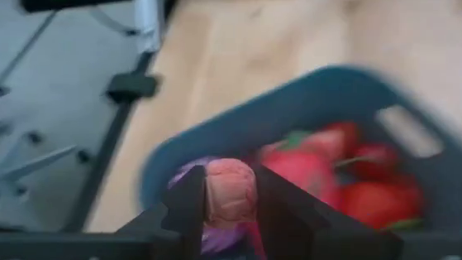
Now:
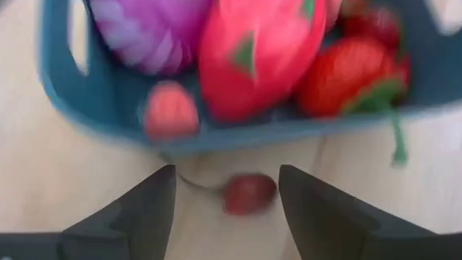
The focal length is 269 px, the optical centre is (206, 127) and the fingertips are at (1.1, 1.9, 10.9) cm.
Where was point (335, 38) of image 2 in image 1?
[348, 179]
